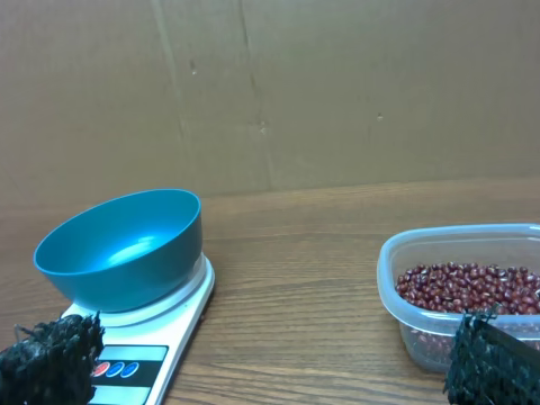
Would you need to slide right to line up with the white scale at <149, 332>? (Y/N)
N
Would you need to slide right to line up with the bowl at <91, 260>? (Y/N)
N
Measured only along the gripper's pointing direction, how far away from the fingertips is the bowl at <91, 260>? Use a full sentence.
Measured along the approach axis, the fingertips are short of the bowl at <91, 260> by 28.0 cm.
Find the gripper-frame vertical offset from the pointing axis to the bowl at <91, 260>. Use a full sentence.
The up/down offset of the bowl at <91, 260> from the tool axis, in the gripper's own frame, is 16.6 cm down.
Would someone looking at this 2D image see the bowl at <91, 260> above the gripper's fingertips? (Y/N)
Y.
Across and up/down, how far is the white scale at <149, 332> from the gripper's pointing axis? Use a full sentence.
Aligning the claw with the white scale at <149, 332> in the gripper's frame takes 12.3 cm to the left and 18.2 cm down.
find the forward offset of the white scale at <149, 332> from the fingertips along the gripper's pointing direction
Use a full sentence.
The gripper's remaining advance to be level with the white scale at <149, 332> is 18.6 cm.
